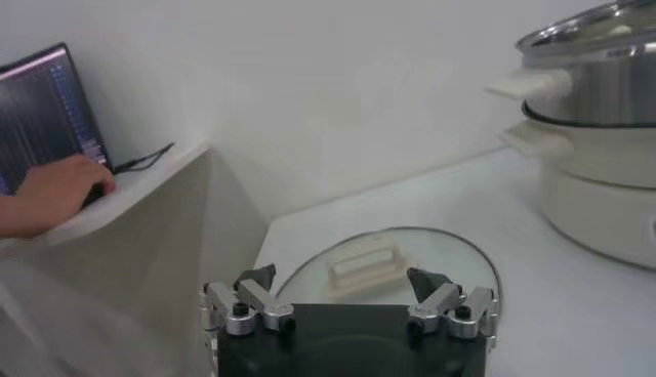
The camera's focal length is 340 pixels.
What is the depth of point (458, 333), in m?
0.14
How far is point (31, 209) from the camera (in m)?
0.37
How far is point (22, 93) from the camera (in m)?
0.61
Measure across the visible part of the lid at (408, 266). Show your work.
Actual size ≈ 26.2 cm
Opposite edges: (301, 266), (493, 266)
Apparent size = 493 − 301 = 192 px
